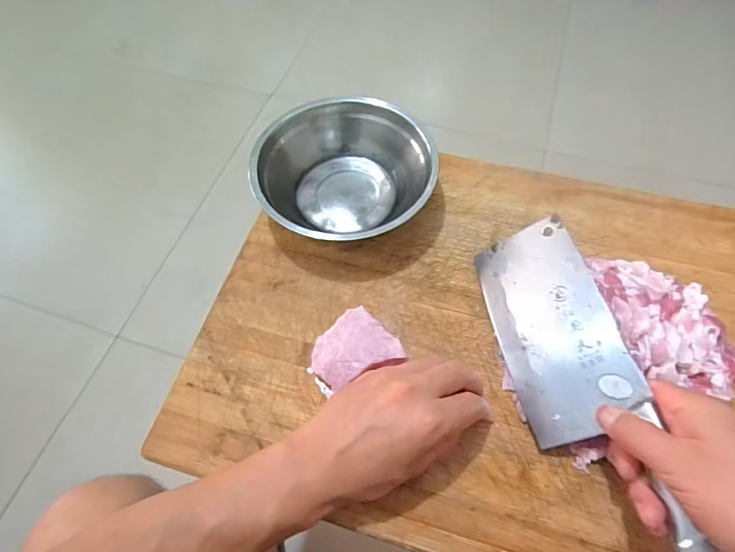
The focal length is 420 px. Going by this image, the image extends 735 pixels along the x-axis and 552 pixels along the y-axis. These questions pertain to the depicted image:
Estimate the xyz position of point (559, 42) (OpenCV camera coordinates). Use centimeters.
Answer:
(64.4, -78.0, 140.7)

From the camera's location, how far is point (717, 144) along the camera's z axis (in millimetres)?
1155

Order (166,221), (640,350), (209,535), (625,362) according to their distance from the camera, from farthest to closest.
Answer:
(166,221)
(640,350)
(625,362)
(209,535)

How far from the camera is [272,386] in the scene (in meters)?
0.371

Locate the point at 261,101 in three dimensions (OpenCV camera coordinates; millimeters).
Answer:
(-309, -509, 1226)

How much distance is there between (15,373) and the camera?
2.964 feet

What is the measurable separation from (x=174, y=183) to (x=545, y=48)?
4.086 ft

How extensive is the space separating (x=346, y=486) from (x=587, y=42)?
1.626 m

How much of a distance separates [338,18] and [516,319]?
142.5 cm

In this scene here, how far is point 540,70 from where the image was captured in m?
1.337

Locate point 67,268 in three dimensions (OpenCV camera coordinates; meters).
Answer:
(-0.667, -0.017, 0.934)

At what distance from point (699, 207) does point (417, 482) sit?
41.5 centimetres

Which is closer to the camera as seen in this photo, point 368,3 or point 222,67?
point 222,67

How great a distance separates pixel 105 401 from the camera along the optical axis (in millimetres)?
874

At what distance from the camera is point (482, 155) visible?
43.55 inches

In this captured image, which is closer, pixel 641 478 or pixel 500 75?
pixel 641 478

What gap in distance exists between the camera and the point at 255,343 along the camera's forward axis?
38.9 centimetres

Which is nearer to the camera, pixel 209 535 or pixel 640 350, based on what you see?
pixel 209 535

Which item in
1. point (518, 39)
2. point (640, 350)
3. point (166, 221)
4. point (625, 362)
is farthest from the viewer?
point (518, 39)

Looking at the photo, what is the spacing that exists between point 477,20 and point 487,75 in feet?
0.963

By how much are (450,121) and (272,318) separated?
959 millimetres

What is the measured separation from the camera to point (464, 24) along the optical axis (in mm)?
1414

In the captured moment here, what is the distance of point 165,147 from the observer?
112.7cm
